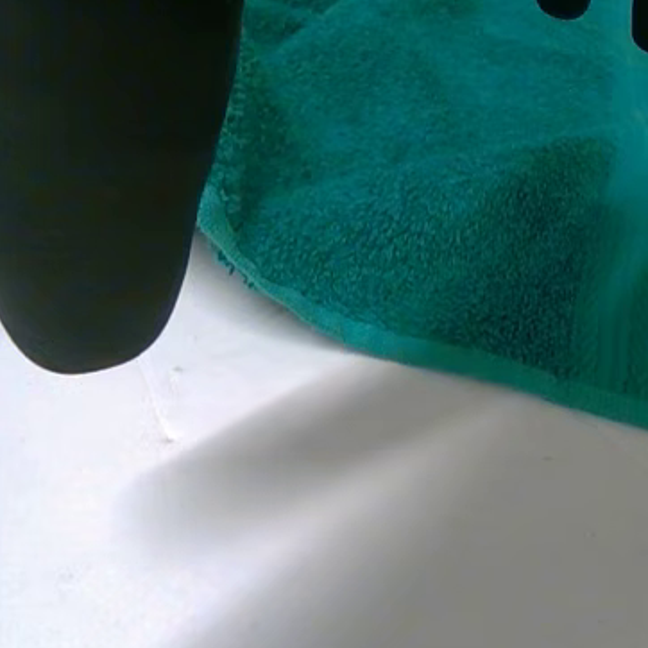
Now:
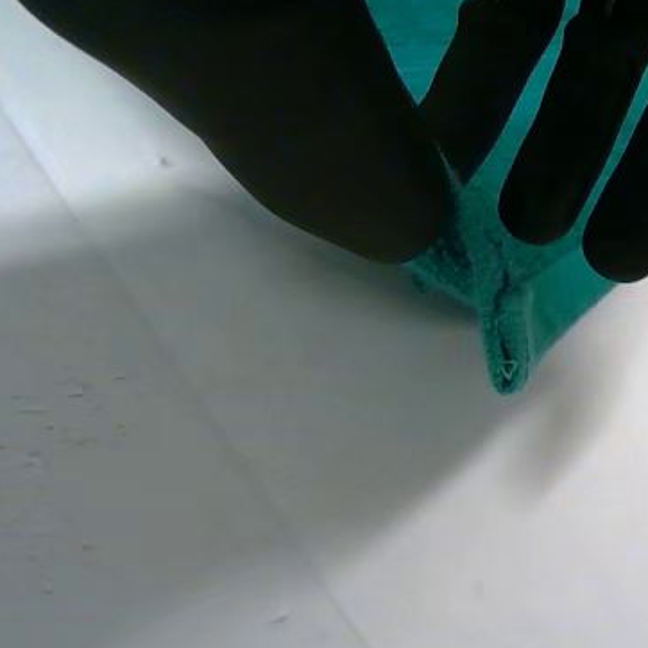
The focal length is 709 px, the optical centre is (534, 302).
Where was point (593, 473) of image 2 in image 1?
out of view
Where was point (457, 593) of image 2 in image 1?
out of view
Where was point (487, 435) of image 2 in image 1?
out of view
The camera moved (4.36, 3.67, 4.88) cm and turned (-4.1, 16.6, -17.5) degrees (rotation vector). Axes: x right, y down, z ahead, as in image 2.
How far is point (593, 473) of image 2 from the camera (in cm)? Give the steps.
Same point in image 1: out of view, so can't triangulate
Depth by eye: about 18.1 cm
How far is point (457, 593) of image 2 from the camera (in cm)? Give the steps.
Same point in image 1: out of view, so can't triangulate
Depth by eye: about 13.5 cm
